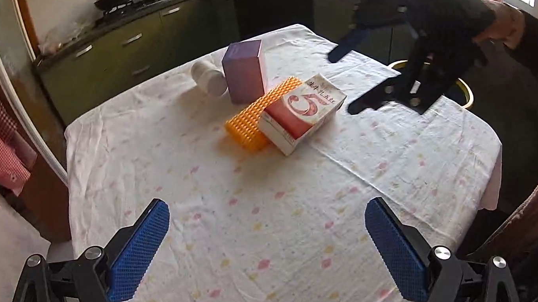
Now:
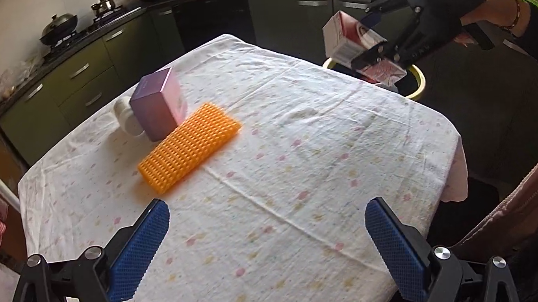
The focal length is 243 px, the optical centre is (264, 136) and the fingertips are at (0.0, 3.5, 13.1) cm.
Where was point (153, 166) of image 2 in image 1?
[244, 124]
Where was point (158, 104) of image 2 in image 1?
[252, 69]
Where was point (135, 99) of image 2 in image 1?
[229, 60]
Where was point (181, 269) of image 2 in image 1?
[268, 219]
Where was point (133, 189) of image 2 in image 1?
[215, 144]
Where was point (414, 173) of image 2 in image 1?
[467, 164]
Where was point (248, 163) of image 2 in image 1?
[333, 134]
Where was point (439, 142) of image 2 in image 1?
[485, 145]
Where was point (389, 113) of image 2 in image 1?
[447, 115]
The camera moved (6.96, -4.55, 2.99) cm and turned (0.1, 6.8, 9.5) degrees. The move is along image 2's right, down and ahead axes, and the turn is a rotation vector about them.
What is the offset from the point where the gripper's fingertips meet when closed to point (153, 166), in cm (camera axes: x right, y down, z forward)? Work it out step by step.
Same point in image 1: (244, 124)
Lens distortion: too large to triangulate
Depth by eye ≈ 27.0 cm
Right of the camera ≈ -13.3 cm
Down from the camera ≈ 3.7 cm
From the fingertips = (right, down, depth) − fingertips = (-13.3, 3.7, 27.0) − (0.0, 3.5, 13.1) = (-13.3, 0.2, 13.9) cm
Between the fingers? no
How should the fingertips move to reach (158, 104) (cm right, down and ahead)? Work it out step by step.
Same point in image 1: (252, 69)
Lens distortion: too large to triangulate
Depth by eye ≈ 30.5 cm
Right of the camera ≈ -14.3 cm
Down from the camera ≈ -4.2 cm
From the fingertips = (right, down, depth) − fingertips = (-14.3, -4.2, 30.5) − (0.0, 3.5, 13.1) = (-14.3, -7.7, 17.4) cm
Between the fingers? no
